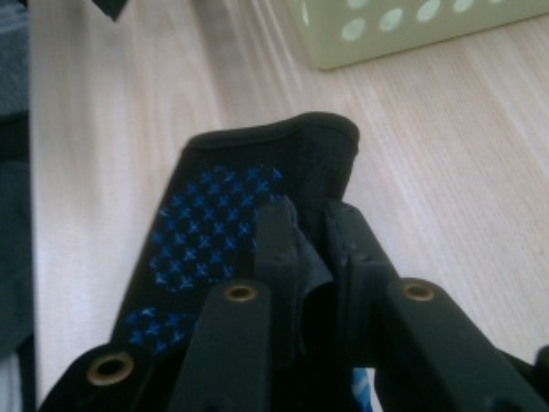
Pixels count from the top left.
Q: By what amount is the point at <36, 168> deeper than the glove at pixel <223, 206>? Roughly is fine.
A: Approx. 5 cm
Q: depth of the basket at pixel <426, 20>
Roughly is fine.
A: Approx. 15 cm
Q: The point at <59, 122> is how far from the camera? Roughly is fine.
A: Approx. 16 cm
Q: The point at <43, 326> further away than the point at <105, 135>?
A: No
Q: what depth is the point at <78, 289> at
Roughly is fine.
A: Approx. 14 cm
